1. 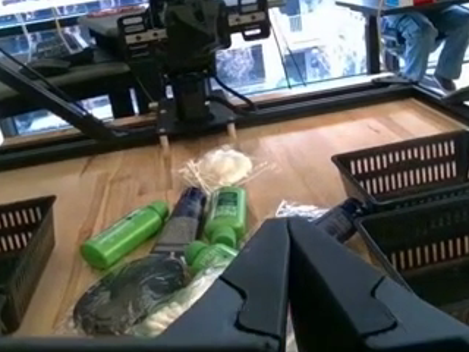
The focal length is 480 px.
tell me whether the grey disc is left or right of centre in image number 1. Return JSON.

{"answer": "left"}

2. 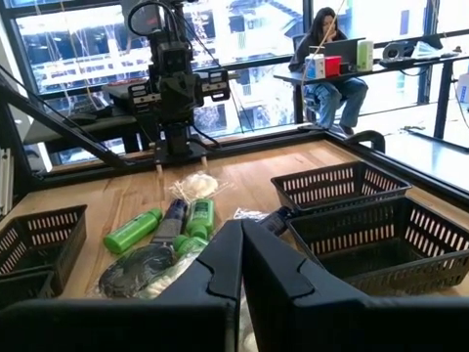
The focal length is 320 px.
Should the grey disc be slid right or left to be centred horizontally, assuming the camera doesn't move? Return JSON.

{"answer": "right"}

